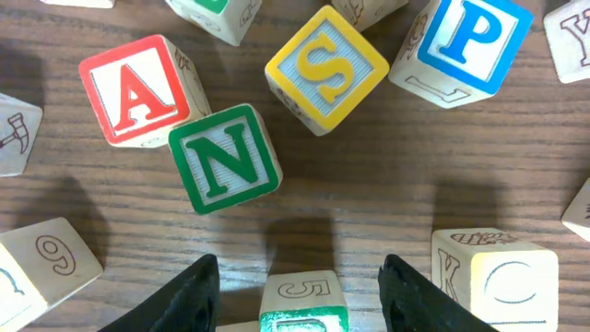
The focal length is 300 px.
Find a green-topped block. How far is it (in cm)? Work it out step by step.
Pixel: (304, 302)
Edges: (262, 301), (345, 301)
Apparent size = 345 - 262 = 83 px
Physical size ~ 2.9 cm
Distance from the camera = focal length * physical size / apparent size = 300 * 2.9 / 83 = 10.5 cm
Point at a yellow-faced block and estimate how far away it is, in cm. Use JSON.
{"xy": [502, 278], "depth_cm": 9.8}
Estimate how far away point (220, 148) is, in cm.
9.4
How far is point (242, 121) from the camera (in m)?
0.095
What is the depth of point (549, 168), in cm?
12.5
